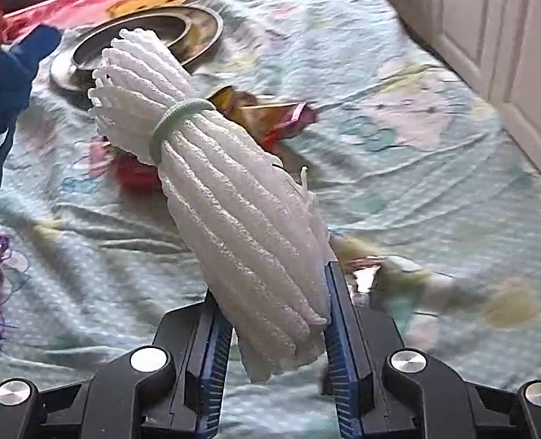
From the camera's viewpoint, the closer of the spot at pixel column 475, row 389 and the spot at pixel column 198, row 21 is the spot at pixel column 475, row 389.
The spot at pixel column 32, row 173 lies at a distance from the spot at pixel column 52, row 263 of about 0.11 metres.
The spot at pixel column 25, row 28 appears at a camera distance of 0.61 metres.
The spot at pixel column 32, row 173 sits deeper in the scene than the spot at pixel column 151, row 52, by 0.20 metres.
For the spot at pixel column 85, row 76 versus the spot at pixel column 52, row 263, closer to the camera is the spot at pixel column 52, row 263.
The spot at pixel column 198, row 21 and the spot at pixel column 85, row 76 sit about 0.15 metres from each other.
